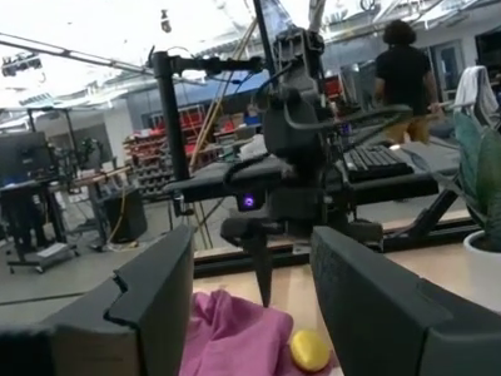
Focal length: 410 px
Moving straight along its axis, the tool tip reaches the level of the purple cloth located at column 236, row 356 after 10.5 in.
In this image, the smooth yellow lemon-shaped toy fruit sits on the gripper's right.
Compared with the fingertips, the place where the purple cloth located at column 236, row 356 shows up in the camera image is lower.
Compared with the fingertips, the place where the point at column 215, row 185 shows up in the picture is higher.
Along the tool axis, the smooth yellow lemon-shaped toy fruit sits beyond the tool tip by 9.2 in.
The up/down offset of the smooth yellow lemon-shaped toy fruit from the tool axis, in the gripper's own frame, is 10.1 in down.
